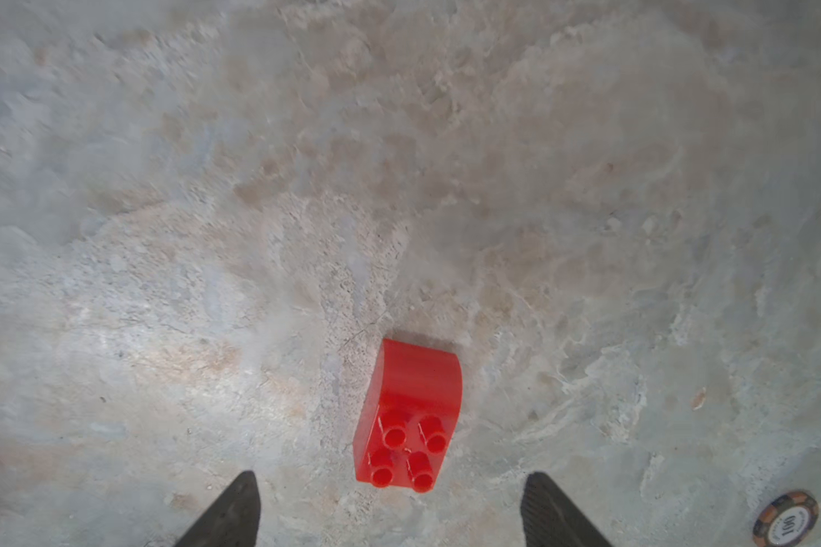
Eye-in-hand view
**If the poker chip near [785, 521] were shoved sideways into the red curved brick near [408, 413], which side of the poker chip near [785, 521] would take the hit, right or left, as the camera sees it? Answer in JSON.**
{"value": "left"}

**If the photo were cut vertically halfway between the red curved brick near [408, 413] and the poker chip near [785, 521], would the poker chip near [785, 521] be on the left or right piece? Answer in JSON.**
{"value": "right"}

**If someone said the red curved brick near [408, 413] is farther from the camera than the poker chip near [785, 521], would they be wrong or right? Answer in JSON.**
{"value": "wrong"}

